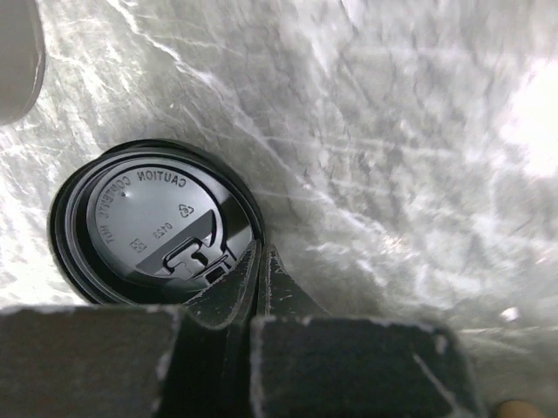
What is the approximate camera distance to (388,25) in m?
0.116

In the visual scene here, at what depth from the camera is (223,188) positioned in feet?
0.508

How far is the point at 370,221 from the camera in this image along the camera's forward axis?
14.8cm

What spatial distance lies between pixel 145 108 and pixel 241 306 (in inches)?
4.51

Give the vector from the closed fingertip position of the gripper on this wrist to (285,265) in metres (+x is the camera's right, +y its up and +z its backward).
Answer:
(0.010, -0.009, -0.021)

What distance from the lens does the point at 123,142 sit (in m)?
0.167

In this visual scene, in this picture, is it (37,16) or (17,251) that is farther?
(17,251)

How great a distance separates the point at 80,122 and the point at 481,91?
177mm

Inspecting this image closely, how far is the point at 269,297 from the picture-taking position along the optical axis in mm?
87

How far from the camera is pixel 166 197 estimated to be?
15.9 centimetres

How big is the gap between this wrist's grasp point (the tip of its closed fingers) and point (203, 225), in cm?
3.4

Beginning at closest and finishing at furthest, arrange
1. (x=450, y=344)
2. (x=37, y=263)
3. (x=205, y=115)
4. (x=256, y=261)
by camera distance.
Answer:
(x=450, y=344) < (x=256, y=261) < (x=205, y=115) < (x=37, y=263)

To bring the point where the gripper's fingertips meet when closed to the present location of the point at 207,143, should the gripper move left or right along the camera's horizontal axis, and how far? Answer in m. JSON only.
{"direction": "left", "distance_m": 0.026}

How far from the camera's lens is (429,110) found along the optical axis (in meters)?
0.124

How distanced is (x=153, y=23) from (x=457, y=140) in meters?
0.128

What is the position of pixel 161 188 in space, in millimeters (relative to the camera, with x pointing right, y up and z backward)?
(-54, 10, -157)

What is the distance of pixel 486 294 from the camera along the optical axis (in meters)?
0.148

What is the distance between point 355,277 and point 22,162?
19.3cm

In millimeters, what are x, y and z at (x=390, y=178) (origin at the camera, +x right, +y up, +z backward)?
(46, 13, -138)

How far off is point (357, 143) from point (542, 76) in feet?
0.207

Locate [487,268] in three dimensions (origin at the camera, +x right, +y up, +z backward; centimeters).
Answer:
(8.9, -2.4, -14.3)

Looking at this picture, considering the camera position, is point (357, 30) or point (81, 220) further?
point (81, 220)

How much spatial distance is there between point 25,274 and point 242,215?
182 millimetres

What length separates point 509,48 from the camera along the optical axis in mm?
110

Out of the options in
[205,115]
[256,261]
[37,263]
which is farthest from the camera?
[37,263]

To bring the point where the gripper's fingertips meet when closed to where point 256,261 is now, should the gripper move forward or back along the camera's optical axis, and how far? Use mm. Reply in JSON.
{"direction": "back", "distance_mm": 30}

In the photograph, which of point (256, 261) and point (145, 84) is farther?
point (145, 84)
